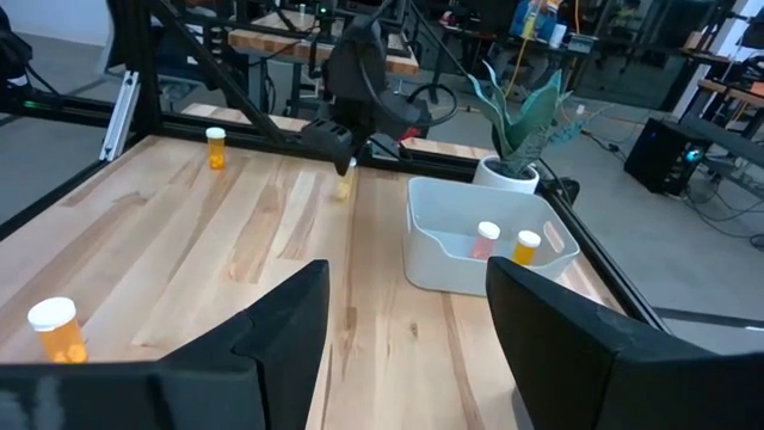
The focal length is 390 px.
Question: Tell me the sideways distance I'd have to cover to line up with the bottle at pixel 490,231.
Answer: The lateral move that lines the hand up with the bottle at pixel 490,231 is 12.2 centimeters to the right.

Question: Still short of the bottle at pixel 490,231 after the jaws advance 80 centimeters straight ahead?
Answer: No.

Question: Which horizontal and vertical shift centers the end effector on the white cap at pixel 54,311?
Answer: Relative to where the gripper currently aims, the white cap at pixel 54,311 lies 24.6 centimeters to the left and 10.9 centimeters down.

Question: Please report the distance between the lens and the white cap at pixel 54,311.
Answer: The distance from the camera to the white cap at pixel 54,311 is 27.9 centimeters.

